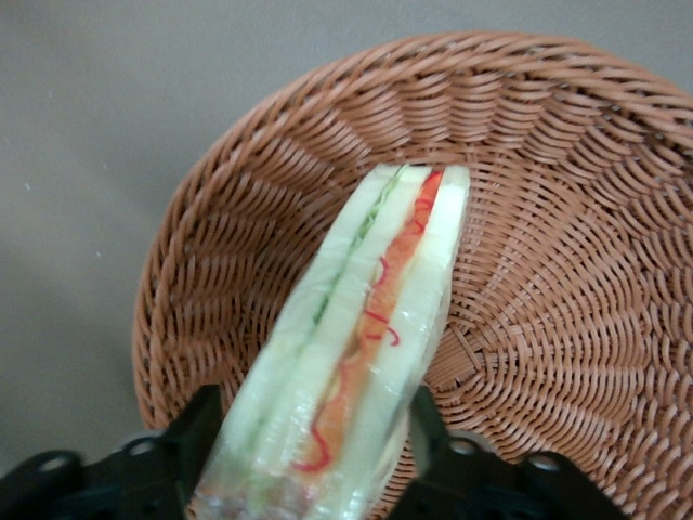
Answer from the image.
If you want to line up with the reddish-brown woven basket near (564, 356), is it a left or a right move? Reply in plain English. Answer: Easy: right.
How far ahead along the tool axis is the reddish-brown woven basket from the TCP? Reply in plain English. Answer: 5.5 centimetres in the pointing direction.
